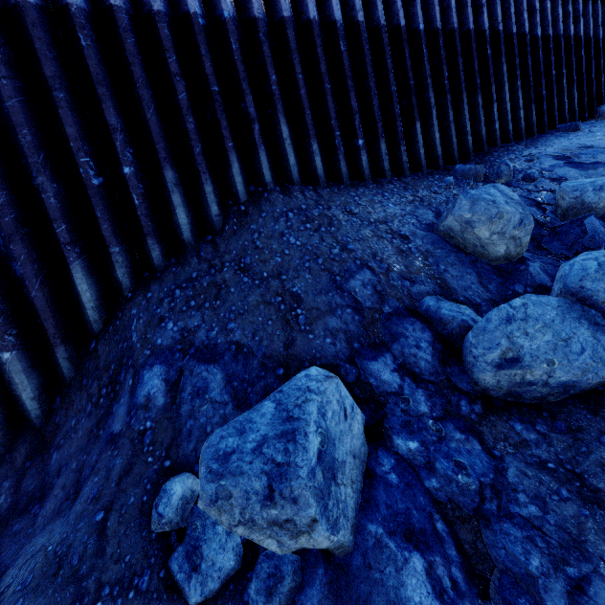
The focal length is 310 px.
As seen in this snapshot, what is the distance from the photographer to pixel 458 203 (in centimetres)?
383

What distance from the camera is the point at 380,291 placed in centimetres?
387

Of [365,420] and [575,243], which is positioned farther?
[575,243]

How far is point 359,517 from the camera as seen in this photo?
2.17m

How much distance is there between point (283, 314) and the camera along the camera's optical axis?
376 cm

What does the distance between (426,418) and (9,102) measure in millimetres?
5859

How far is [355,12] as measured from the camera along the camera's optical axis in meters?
5.49

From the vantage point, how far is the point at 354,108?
221 inches

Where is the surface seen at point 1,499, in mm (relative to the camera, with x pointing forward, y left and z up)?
(3596, 3538, -2311)

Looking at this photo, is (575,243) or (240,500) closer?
(240,500)

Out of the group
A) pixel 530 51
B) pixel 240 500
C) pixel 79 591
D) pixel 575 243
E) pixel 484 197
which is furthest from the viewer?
pixel 530 51

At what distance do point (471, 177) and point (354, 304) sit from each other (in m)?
4.37

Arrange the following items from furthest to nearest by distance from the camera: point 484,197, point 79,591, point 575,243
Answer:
1. point 575,243
2. point 484,197
3. point 79,591

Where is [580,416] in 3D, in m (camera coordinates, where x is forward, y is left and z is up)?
(2.68, -2.42, -0.99)

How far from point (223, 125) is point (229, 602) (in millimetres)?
5472

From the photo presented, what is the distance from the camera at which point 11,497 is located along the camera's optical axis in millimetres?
3598

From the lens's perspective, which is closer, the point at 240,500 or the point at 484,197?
the point at 240,500

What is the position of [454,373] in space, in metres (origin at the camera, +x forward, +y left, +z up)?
(3.16, -1.56, -0.73)

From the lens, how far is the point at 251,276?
4.18 meters

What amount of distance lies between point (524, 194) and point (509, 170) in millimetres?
638

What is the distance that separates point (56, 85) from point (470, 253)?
5.84m

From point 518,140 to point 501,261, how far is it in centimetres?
587

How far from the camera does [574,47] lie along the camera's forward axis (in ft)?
27.7
